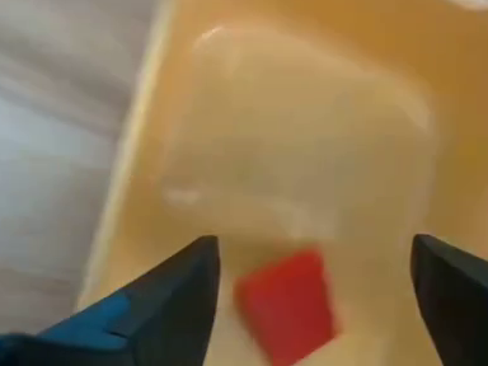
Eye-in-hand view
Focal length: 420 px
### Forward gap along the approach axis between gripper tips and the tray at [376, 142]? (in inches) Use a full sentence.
The gripper's remaining advance to be level with the tray at [376, 142] is 3.0 inches.

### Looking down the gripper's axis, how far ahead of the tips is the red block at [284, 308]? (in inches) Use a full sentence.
Along the gripper's pointing direction, the red block at [284, 308] lies ahead of the fingertips by 1.3 inches.

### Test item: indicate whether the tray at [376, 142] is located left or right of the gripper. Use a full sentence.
Aligning the TCP with the tray at [376, 142] requires a shift to the right.

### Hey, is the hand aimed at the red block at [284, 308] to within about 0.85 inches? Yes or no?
no

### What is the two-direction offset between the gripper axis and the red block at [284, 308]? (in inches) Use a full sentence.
To center the red block at [284, 308] on the tool axis, the gripper moves 0.4 inches left and 1.7 inches down.

